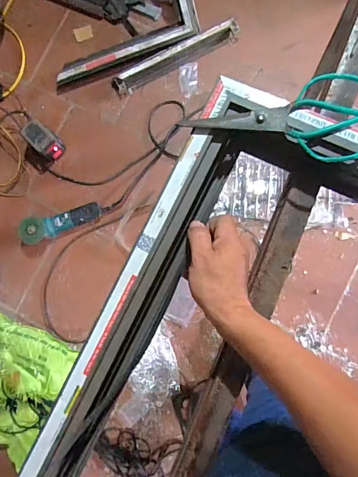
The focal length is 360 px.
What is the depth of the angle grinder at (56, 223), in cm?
133.0
